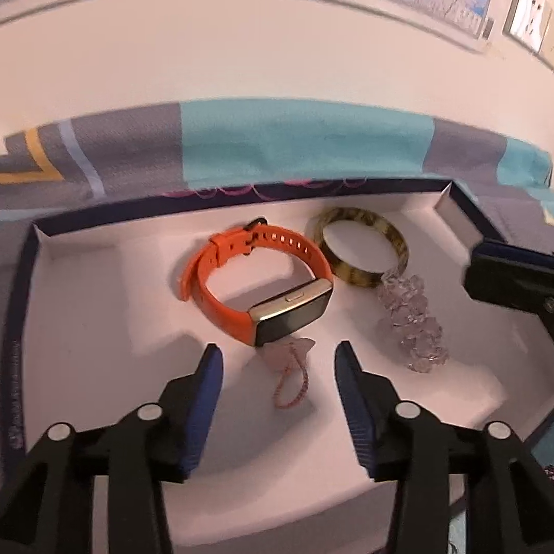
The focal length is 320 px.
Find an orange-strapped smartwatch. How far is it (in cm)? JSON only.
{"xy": [275, 318], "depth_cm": 13.2}
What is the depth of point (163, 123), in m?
0.203
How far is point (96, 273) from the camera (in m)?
0.153
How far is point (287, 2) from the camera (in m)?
0.174
